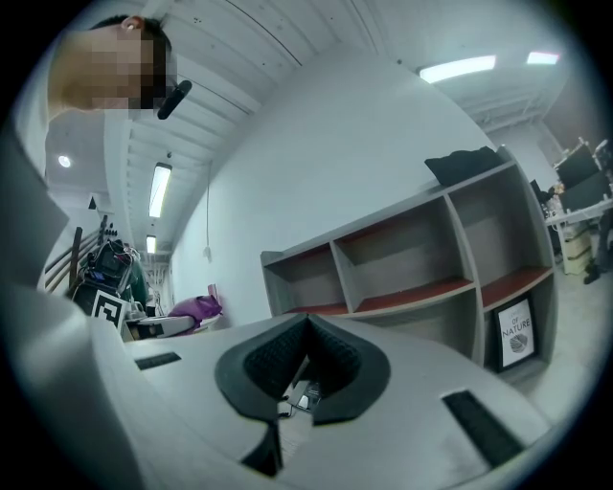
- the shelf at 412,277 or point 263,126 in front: The shelf at 412,277.
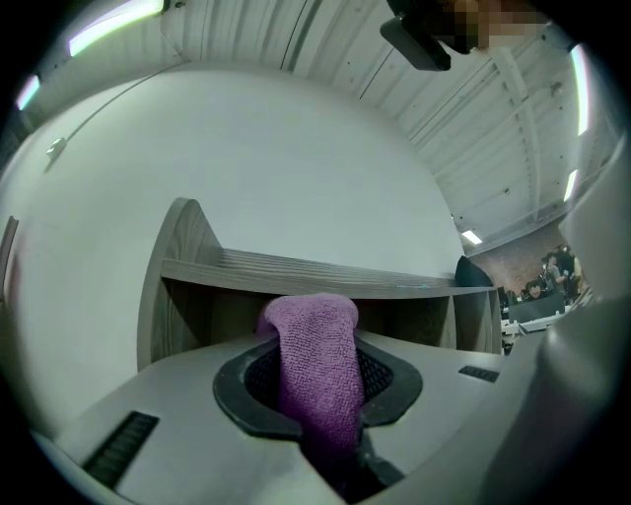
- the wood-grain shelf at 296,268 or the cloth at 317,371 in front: The cloth.
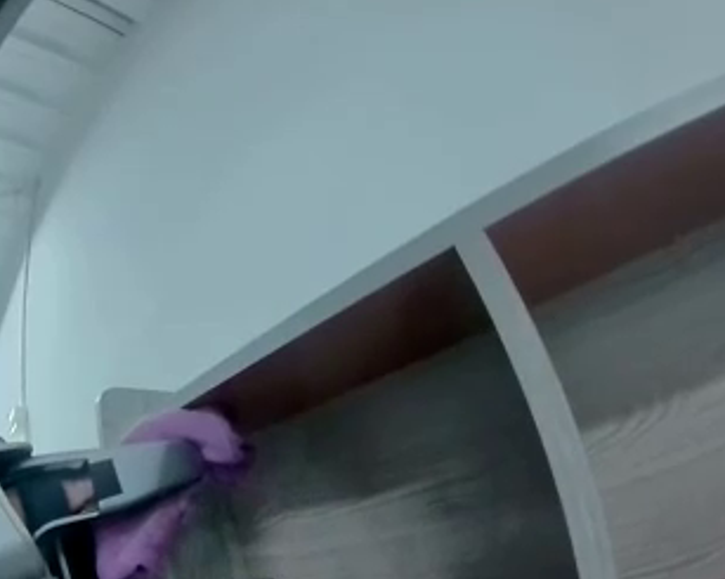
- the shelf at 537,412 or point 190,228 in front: The shelf at 537,412.
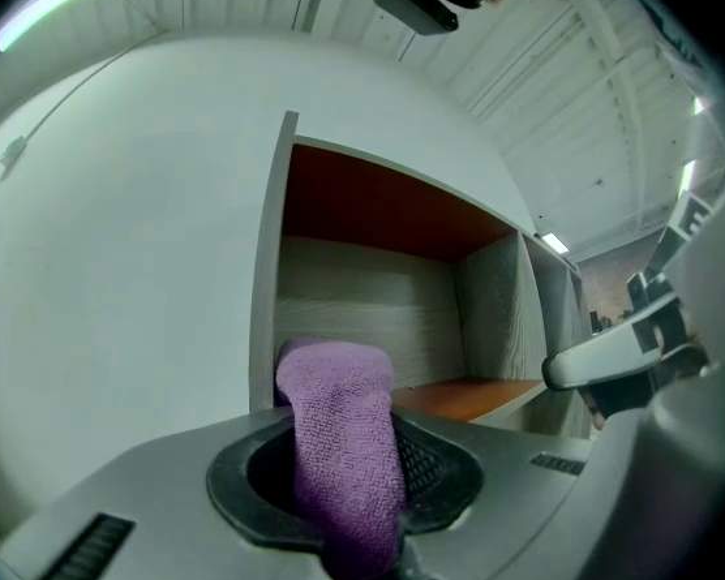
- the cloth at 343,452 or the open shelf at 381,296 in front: The cloth.
